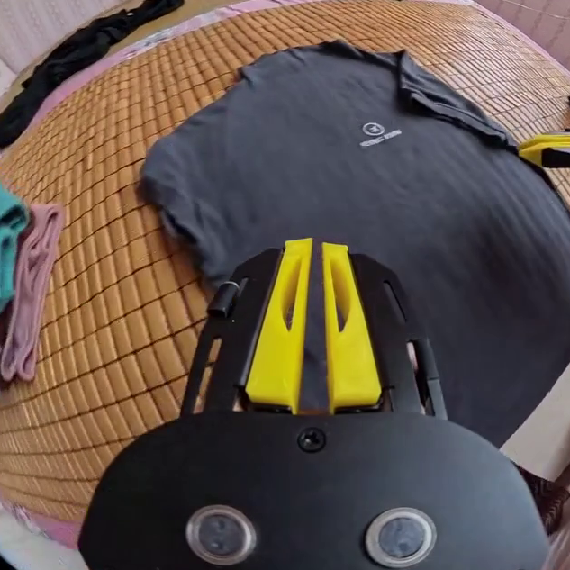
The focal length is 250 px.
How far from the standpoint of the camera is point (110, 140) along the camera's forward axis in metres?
0.30

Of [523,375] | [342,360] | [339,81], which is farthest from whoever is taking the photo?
[339,81]

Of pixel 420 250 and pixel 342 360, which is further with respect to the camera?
pixel 420 250

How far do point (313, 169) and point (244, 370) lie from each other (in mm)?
243

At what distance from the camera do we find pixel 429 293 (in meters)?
0.22

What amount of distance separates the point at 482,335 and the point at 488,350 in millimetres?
18

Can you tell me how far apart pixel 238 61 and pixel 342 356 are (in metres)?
0.48

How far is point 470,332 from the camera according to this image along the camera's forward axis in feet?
0.66

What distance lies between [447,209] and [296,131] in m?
0.20

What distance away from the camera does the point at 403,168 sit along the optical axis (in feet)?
0.81

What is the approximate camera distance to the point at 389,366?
6.8 centimetres

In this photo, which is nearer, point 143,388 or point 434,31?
point 143,388

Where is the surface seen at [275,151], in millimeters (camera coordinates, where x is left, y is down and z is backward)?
(15, -153, -267)

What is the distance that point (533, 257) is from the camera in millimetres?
205

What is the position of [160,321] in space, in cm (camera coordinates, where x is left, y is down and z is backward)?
(12.2, 3.9, -23.6)

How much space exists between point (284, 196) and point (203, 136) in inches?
5.64

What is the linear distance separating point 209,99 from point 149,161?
13.5 centimetres

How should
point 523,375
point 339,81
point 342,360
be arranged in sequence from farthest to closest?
point 339,81 → point 523,375 → point 342,360

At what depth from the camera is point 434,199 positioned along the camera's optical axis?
235mm

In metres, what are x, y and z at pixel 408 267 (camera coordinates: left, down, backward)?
(-0.118, -0.014, -0.224)

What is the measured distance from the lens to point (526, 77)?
0.905ft

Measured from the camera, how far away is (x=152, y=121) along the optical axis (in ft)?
0.99

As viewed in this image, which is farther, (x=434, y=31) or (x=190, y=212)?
(x=434, y=31)
